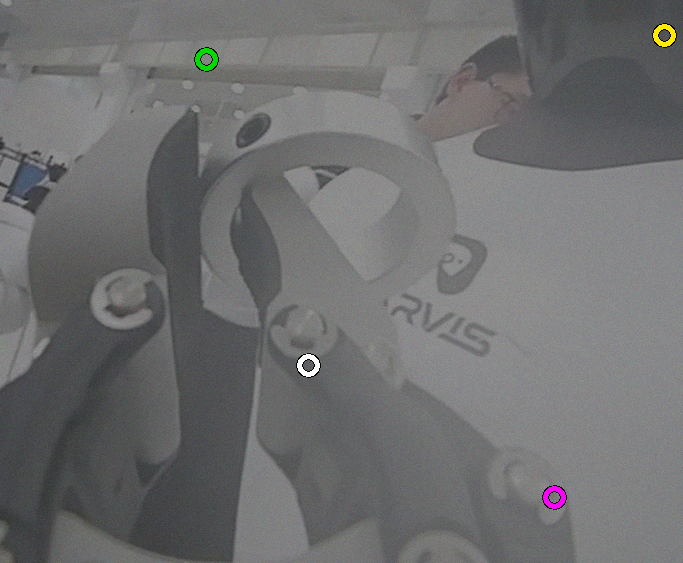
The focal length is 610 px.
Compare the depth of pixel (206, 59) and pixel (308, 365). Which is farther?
pixel (206, 59)
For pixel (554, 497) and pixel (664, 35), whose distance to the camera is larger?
pixel (664, 35)
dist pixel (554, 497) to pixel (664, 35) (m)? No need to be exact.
0.34
